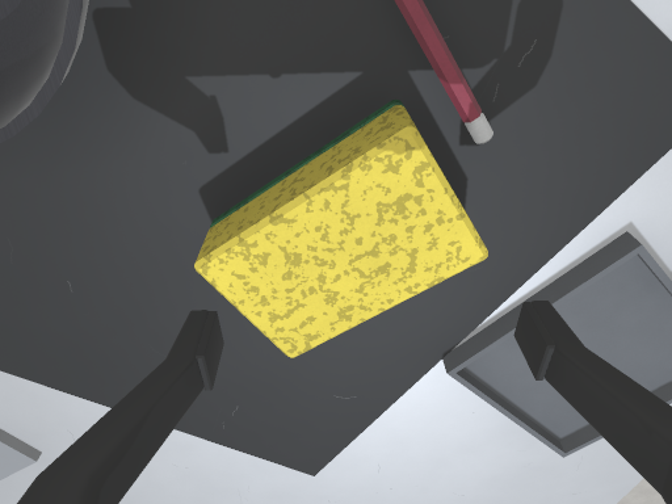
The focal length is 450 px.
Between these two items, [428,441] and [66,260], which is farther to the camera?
[428,441]

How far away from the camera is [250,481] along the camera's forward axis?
0.291m

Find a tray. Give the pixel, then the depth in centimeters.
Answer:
(605, 326), 22.0 centimeters

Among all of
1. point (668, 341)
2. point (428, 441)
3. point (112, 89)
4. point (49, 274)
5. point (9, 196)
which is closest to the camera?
point (112, 89)

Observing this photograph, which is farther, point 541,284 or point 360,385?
point 360,385

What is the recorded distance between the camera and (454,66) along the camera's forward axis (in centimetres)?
14.8

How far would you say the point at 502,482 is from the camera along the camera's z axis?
30.0 centimetres

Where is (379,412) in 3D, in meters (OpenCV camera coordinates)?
(0.025, 0.091, 0.255)

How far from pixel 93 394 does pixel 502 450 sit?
0.241 m

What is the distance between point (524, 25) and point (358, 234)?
0.286 feet

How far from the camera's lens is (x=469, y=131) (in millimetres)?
163

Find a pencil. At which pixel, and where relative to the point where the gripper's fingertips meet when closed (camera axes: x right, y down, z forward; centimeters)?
(445, 68), offset (2.7, -8.0, 2.2)

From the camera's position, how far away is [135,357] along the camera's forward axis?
226 mm

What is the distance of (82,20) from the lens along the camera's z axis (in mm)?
109

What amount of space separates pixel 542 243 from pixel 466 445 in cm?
14.8

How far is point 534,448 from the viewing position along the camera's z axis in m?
0.280

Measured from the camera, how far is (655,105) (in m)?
0.163

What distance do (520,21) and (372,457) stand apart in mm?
246

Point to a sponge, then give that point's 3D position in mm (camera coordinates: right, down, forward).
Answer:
(341, 235), at (2, -6, 151)

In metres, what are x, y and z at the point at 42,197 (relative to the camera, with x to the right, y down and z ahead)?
(-0.115, -0.021, 0.176)
